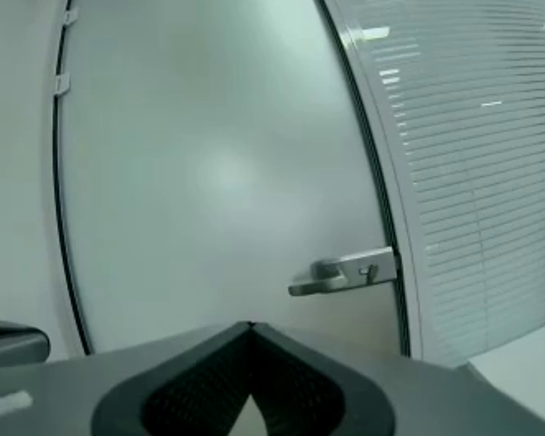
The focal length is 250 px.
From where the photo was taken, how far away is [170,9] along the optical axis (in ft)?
1.857

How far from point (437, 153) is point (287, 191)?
0.334 metres

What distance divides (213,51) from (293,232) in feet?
1.629

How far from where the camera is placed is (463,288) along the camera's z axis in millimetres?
468

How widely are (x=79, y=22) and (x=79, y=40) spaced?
108 mm

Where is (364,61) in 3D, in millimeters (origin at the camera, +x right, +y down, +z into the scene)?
(209, -341, 479)

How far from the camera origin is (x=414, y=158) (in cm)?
47.9

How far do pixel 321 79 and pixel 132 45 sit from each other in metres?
0.577

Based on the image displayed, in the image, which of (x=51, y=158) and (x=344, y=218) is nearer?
(x=344, y=218)

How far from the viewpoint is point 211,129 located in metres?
0.549

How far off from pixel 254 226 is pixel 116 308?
45.7 centimetres

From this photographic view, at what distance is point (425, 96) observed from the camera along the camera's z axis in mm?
474

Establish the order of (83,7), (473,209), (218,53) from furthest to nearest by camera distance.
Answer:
(83,7) → (218,53) → (473,209)

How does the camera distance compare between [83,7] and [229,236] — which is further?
[83,7]

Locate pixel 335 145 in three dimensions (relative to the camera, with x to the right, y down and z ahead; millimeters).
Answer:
(135, -154, 514)

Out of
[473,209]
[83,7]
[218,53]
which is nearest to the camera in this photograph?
[473,209]

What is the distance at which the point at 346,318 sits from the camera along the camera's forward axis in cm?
51.3

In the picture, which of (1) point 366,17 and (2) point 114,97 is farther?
(2) point 114,97

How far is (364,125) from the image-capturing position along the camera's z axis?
0.506m

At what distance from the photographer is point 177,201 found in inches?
22.12

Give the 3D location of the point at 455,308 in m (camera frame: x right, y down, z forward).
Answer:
(0.399, 0.199, 0.470)

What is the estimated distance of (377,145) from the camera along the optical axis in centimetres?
47.6

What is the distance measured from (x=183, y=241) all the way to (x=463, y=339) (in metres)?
0.683
